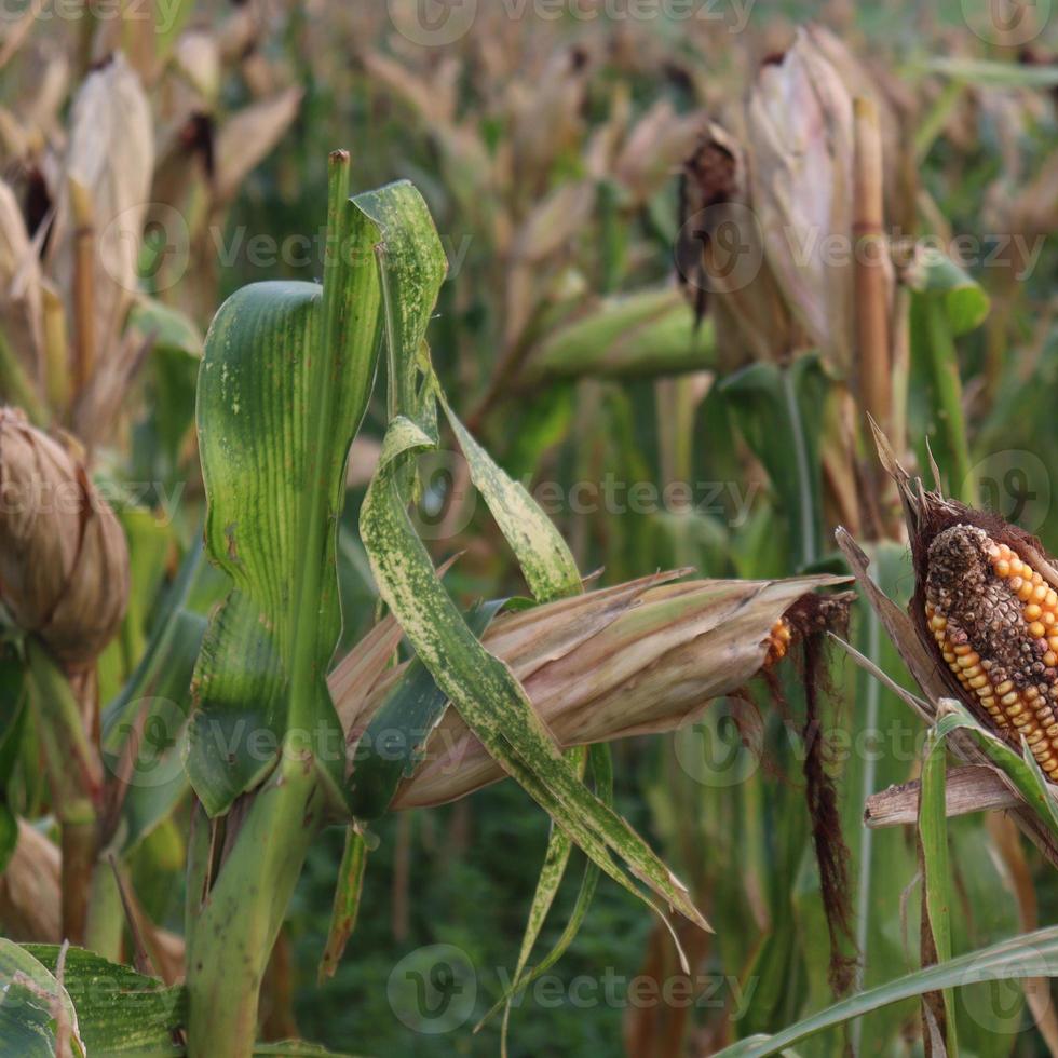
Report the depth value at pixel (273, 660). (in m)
0.903 m
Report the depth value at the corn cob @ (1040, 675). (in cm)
86.0 cm
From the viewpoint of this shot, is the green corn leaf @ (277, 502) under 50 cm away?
no
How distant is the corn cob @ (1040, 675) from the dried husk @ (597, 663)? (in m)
0.179 m
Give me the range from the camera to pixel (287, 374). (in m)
0.896 m
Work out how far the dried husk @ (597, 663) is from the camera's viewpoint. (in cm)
90.0 cm
